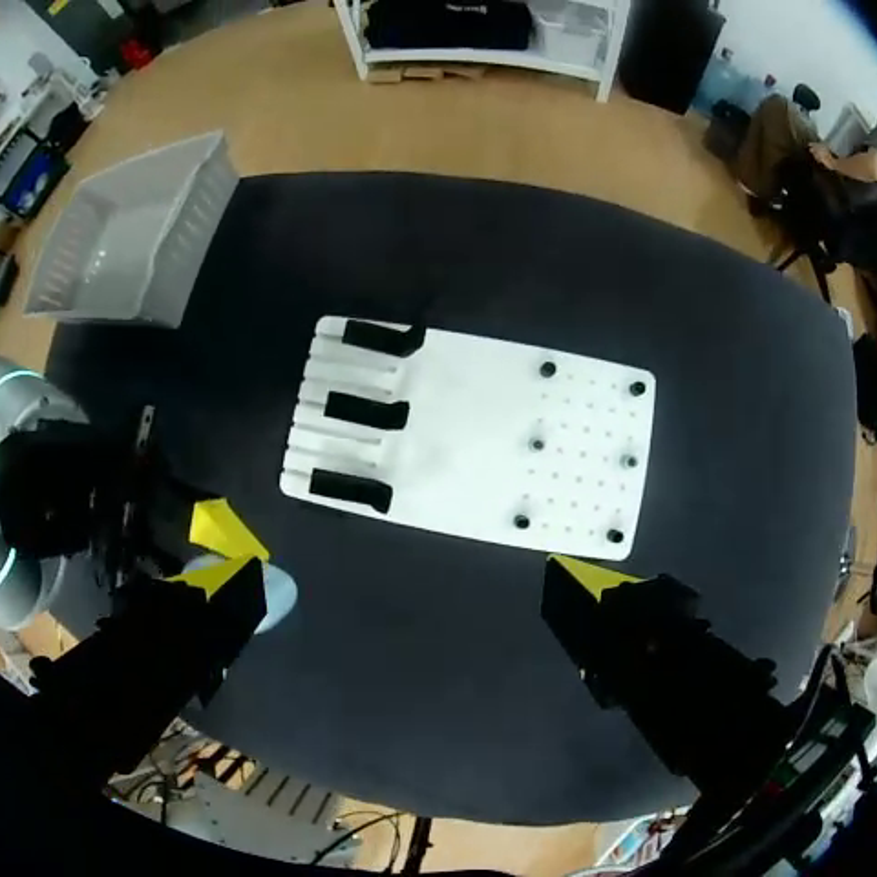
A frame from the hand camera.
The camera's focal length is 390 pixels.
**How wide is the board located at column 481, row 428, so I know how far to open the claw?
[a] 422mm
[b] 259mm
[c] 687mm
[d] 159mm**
d

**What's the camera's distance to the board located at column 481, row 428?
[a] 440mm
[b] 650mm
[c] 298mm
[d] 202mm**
c

